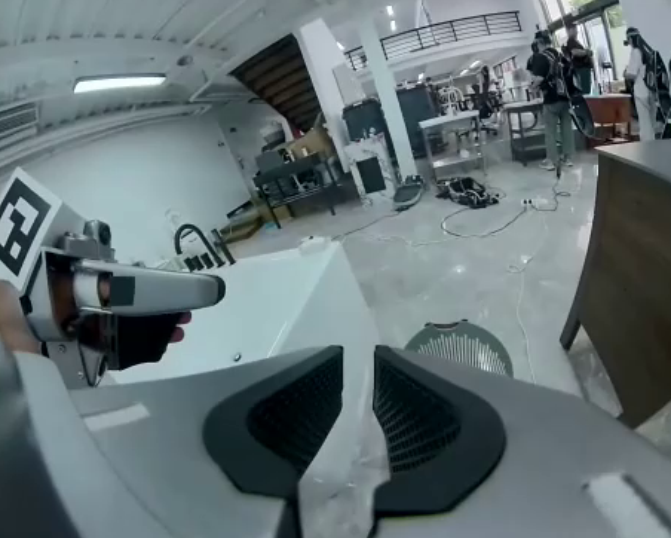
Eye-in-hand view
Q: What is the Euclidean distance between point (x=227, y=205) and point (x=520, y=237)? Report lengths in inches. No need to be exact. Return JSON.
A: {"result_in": 182}
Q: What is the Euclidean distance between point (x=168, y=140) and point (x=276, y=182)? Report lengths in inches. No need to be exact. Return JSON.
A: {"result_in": 83}
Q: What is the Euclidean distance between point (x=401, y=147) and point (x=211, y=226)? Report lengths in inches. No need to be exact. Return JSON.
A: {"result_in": 136}
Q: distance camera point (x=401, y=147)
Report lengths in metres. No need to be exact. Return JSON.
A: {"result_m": 2.46}
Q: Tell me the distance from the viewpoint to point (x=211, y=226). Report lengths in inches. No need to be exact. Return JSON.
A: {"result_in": 151}
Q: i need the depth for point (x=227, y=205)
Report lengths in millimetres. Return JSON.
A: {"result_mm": 4182}
